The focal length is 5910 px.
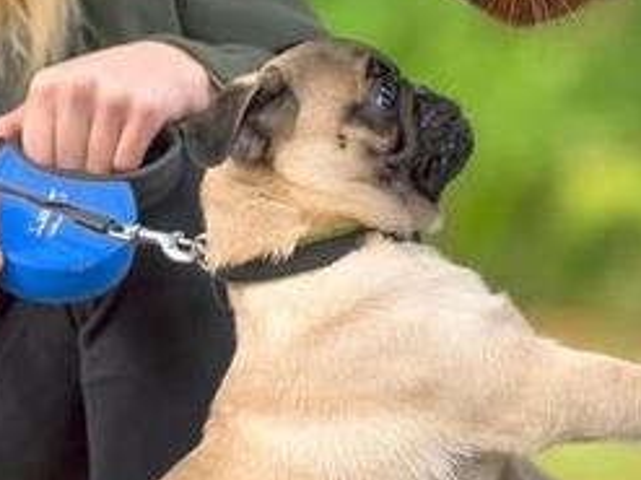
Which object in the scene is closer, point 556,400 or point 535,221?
point 556,400

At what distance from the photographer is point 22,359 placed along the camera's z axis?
23.1ft

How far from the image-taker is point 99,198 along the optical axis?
21.4 feet

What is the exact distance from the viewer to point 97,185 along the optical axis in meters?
6.55

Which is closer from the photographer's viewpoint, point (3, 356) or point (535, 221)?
point (3, 356)

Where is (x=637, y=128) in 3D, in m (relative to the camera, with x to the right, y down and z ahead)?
(0.77, -0.27, 14.29)

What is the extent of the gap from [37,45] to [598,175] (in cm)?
709

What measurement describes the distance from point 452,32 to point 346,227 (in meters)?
7.43

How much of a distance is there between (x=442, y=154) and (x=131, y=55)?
1.26 ft

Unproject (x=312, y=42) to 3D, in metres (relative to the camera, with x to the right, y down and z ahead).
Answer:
(-0.01, -0.23, 6.84)

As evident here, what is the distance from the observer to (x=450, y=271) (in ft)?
21.9

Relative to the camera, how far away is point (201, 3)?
7478 mm

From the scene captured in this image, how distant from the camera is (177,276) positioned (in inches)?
280

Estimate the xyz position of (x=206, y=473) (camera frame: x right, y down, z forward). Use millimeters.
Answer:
(-126, 258, 6522)

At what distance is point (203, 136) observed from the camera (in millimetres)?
6403

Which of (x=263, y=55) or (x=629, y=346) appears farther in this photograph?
(x=629, y=346)

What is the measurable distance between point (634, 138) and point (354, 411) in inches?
307

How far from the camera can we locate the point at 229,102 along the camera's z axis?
6.50 metres

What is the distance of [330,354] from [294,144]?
0.27 meters

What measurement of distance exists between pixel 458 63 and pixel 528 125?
23 cm

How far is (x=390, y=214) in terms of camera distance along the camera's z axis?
6680 millimetres
